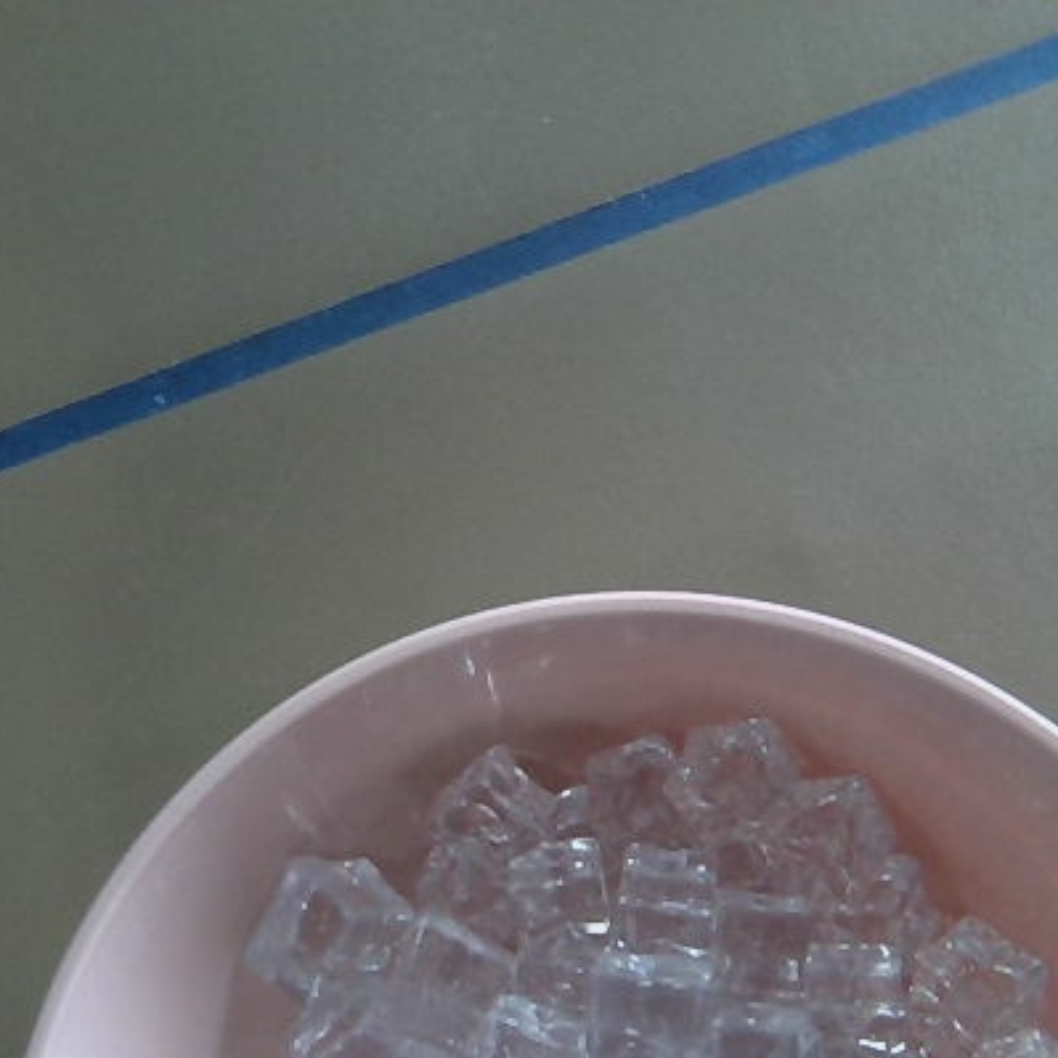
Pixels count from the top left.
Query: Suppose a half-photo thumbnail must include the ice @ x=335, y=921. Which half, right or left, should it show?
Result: left
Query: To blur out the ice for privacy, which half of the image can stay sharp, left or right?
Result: right
